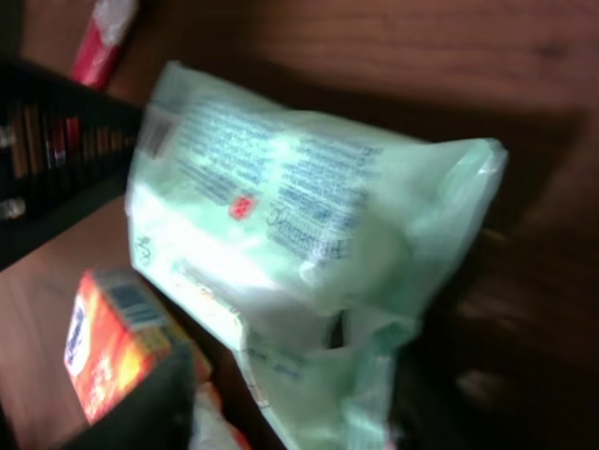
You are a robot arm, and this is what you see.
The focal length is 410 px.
> Need to align with the pale green plastic packet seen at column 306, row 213: what's my horizontal and vertical correction, in m? Answer in a sentence.
Go 0.005 m right and 0.038 m up.
> How deep is the pale green plastic packet relative to the fingertips, in the gripper's pointing direction, in m? Answer in a sentence.
I'd say 0.006 m.
